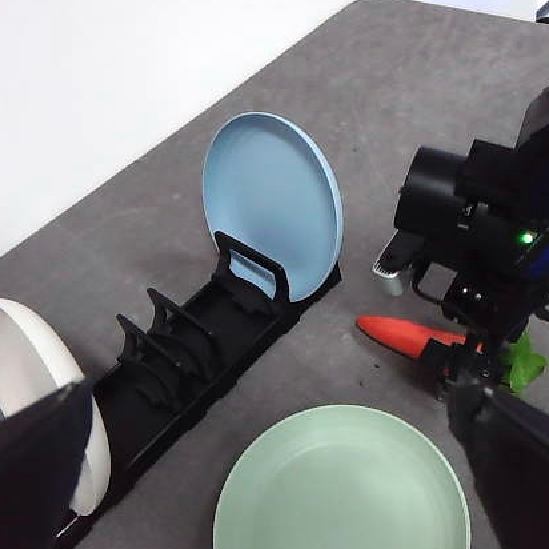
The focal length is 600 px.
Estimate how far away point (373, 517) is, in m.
0.485
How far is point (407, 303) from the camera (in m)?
0.624
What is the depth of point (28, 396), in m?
0.556
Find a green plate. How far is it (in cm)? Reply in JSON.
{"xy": [341, 497], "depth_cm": 50.2}
